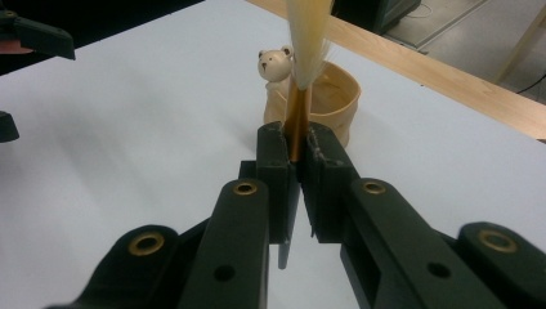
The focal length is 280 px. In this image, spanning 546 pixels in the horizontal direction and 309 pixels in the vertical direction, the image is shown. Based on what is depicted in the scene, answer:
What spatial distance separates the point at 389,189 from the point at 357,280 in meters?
0.025

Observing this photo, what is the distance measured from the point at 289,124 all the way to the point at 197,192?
18.4cm

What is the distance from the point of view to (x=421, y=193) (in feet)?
0.826

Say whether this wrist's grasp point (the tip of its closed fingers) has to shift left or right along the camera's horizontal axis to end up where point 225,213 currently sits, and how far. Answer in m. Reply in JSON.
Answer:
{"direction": "left", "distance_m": 0.020}

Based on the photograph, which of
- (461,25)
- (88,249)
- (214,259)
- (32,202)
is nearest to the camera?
(214,259)

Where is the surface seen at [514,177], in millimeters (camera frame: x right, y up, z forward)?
(226, -21, 259)

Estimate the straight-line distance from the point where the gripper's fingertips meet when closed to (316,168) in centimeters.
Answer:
2.9

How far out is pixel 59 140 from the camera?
1.004 ft

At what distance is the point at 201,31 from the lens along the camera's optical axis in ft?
1.471

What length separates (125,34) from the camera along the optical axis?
1.470ft

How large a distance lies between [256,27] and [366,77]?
7.96 inches

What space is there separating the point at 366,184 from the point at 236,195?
0.115ft

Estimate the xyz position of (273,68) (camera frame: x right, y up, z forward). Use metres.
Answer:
(0.001, 0.066, 0.216)

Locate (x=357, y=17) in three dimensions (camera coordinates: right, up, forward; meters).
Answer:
(0.479, 0.774, 1.574)

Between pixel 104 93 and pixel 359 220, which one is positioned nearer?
pixel 359 220

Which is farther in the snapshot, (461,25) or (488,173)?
(461,25)

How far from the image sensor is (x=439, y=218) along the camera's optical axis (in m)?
0.236

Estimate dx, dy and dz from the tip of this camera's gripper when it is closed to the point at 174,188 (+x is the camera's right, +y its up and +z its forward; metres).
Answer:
(-0.101, -0.026, 0.151)

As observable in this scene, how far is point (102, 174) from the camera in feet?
0.908

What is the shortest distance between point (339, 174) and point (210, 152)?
22.7cm

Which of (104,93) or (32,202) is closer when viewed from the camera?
(32,202)

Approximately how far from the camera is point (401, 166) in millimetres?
272

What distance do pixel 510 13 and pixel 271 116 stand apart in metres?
2.496

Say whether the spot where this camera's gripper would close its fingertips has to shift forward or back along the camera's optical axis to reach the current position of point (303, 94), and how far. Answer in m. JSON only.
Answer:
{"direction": "back", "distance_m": 0.019}

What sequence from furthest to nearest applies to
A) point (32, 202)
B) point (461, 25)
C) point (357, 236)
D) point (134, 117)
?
point (461, 25) → point (134, 117) → point (32, 202) → point (357, 236)

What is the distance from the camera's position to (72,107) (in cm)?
34.1

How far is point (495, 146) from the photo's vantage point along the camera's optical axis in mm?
284
